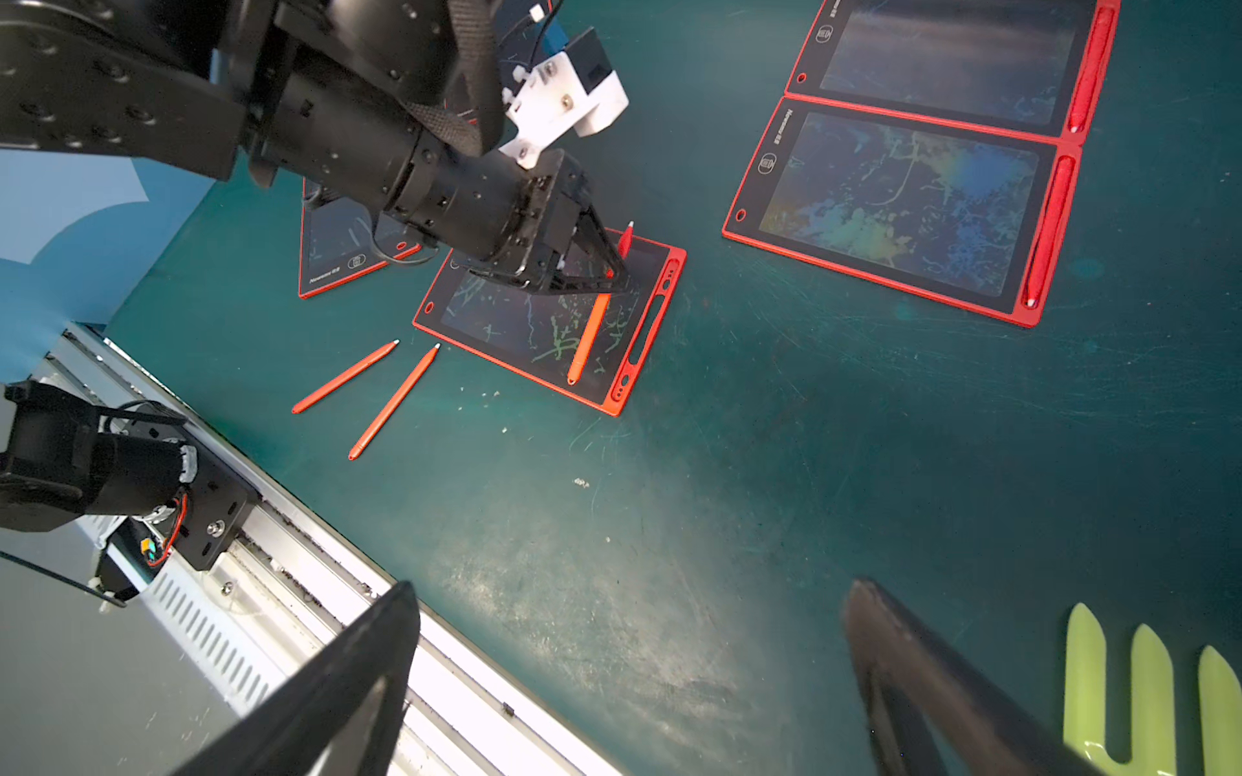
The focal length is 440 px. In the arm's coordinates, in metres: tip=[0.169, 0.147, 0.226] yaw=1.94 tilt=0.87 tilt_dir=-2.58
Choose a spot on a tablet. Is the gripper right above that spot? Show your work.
Tablet: at (644, 349)
Spot straight below the gripper: (702, 575)
Offset right in the picture ≈ -0.036 m
Offset up in the picture ≈ 0.156 m
Picture right, in the arm's axes = (cos(yaw), sin(yaw)) = (cos(1.94), sin(1.94)) = (-0.361, 0.933)
Picture up, in the arm's axes = (-sin(yaw), cos(yaw)) = (-0.933, -0.361)
Move = offset right · picture right + offset up · picture up = -0.036 · (-0.361, 0.933) + 0.156 · (-0.933, -0.361) = (-0.133, -0.090) m
Goal = tip + move = (0.169, 0.147) + (-0.133, -0.090) = (0.036, 0.057) m
Length of the move = √((-0.133)² + (-0.090)²) = 0.161 m
Lined up (within 0.02 m)? 0.161 ≥ 0.02, so no
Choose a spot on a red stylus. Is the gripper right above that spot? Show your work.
Red stylus: at (586, 337)
Spot straight below the gripper: (702, 575)
Offset right in the picture ≈ -0.085 m
Offset up in the picture ≈ 0.170 m
Picture right, in the arm's axes = (cos(yaw), sin(yaw)) = (cos(1.94), sin(1.94)) = (-0.361, 0.933)
Picture up, in the arm's axes = (-sin(yaw), cos(yaw)) = (-0.933, -0.361)
Move = offset right · picture right + offset up · picture up = -0.085 · (-0.361, 0.933) + 0.170 · (-0.933, -0.361) = (-0.128, -0.141) m
Goal = tip + move = (0.169, 0.147) + (-0.128, -0.141) = (0.041, 0.006) m
Length of the move = √((-0.128)² + (-0.141)²) = 0.190 m
Lined up (within 0.02 m)? 0.190 ≥ 0.02, so no
